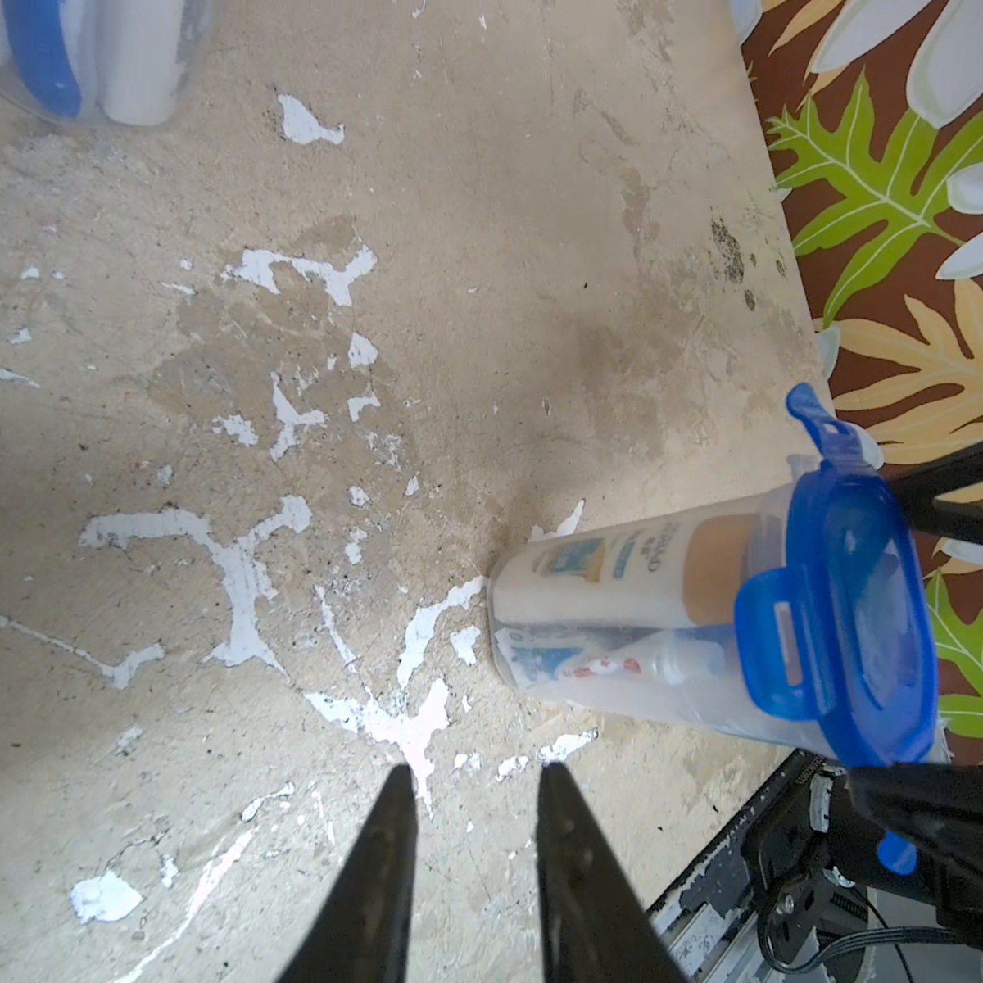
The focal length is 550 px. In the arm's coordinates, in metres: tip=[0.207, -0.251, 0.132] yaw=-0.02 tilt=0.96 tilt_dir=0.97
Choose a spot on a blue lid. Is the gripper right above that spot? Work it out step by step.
Blue lid: pixel (839, 660)
Spot straight below the gripper: (255, 731)
Gap right in the picture: about 0.090 m
Gap up in the picture: about 0.022 m
Picture right, in the arm's axes = (cos(yaw), sin(yaw)) = (cos(-0.02), sin(-0.02)) = (1.000, -0.020)
Picture up, in the arm's axes = (-sin(yaw), cos(yaw)) = (0.020, 1.000)
Move = gap right * picture right + gap up * picture up = 0.090 * (1.000, -0.020) + 0.022 * (0.020, 1.000) = (0.090, 0.020) m
Goal = tip + move = (0.207, -0.251) + (0.090, 0.020) = (0.297, -0.231) m
Length of the move = sqrt(0.090^2 + 0.020^2) = 0.092 m
Lined up (within 0.02 m)? 0.092 >= 0.02, so no
